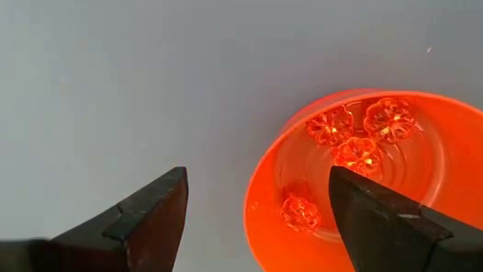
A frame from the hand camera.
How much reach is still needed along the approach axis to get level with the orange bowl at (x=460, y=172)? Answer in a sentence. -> To be level with the orange bowl, the gripper must still advance 3.5 centimeters.
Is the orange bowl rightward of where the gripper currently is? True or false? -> True.
